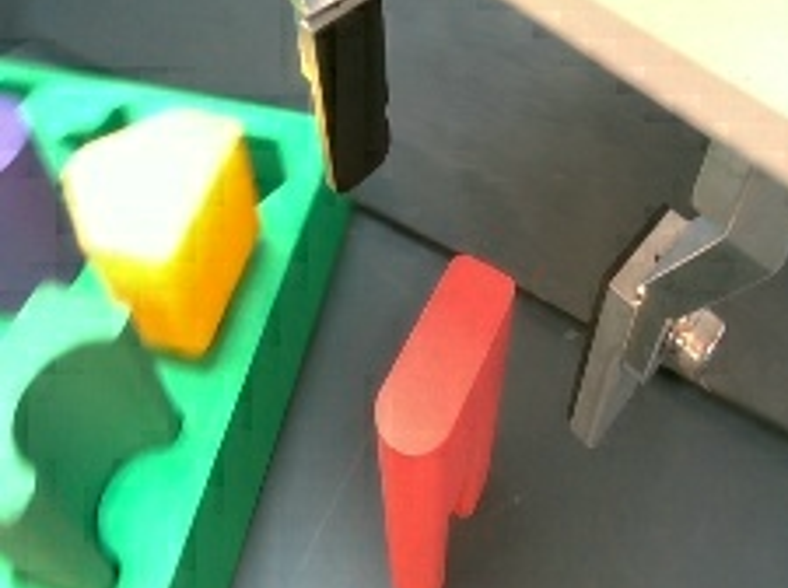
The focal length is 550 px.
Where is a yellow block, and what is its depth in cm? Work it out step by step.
Location: (162, 204)
Opposite edges: (92, 260), (253, 212)
Apparent size = √((253 − 92)² + (260 − 212)²) = 168 px
True size ≈ 6.6 cm
Distance from the camera = focal length × true size / apparent size = 550 × 6.6 / 168 = 21.6 cm
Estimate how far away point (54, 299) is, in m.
0.178
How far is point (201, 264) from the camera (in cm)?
20.8
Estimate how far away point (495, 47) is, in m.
0.300
